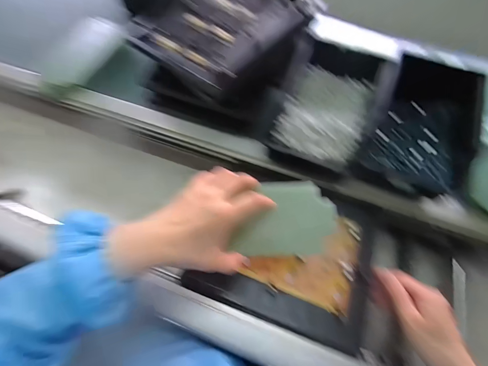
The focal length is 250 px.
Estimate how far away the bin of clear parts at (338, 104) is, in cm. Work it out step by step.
Endpoints: (354, 50), (301, 163)
True span ≈ 22.0 cm
Span in pixels = √((354 − 301)² + (163 − 50)²) = 125 px
Depth = focal length × true span ÷ span in pixels = 250 × 22.0 ÷ 125 = 44.0 cm
